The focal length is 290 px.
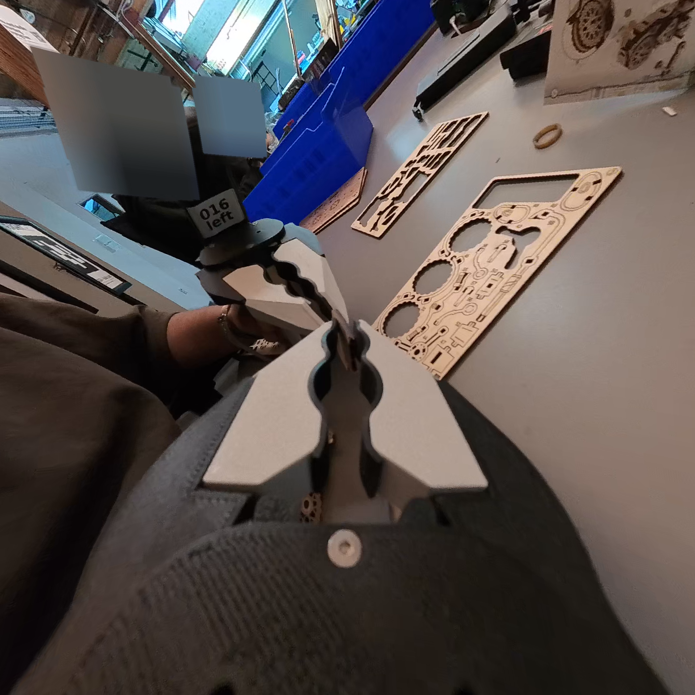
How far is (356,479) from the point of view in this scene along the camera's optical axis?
183 millimetres

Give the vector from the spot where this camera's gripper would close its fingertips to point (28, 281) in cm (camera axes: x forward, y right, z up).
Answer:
(52.5, -74.1, 13.9)

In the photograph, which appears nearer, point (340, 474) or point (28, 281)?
point (340, 474)

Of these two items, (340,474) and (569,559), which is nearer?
(569,559)

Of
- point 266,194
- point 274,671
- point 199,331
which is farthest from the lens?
point 266,194

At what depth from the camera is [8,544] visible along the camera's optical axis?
181 millimetres

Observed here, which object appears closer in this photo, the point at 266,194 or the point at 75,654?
the point at 75,654

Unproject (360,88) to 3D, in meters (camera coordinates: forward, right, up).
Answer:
(0.715, 0.032, 0.636)

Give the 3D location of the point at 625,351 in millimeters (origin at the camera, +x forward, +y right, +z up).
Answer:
(122, 117, -2)

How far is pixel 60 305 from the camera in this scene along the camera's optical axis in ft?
1.12

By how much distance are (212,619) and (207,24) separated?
23.919 feet

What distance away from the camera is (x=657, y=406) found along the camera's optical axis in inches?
4.24

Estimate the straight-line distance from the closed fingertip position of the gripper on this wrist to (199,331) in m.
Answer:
0.26

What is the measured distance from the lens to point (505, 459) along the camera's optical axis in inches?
2.74

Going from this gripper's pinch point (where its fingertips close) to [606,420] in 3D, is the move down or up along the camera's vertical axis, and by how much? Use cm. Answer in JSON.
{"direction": "down", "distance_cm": 4.3}

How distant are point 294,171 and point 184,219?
669 millimetres

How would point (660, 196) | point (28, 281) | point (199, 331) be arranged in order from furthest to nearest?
point (28, 281) > point (199, 331) > point (660, 196)

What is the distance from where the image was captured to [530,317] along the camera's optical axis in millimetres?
159

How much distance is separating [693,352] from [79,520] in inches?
14.36

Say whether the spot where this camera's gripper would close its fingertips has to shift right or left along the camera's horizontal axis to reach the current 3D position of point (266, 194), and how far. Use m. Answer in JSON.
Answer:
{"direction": "left", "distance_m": 0.146}

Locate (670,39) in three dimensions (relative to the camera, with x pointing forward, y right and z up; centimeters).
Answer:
(15.8, 17.5, 16.6)

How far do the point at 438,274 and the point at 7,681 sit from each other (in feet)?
1.17

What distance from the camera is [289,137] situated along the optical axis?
0.62 metres

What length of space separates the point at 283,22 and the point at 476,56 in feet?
21.10

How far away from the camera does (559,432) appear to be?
0.12m

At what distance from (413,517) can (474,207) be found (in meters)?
0.25

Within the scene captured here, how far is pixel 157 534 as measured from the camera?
55mm
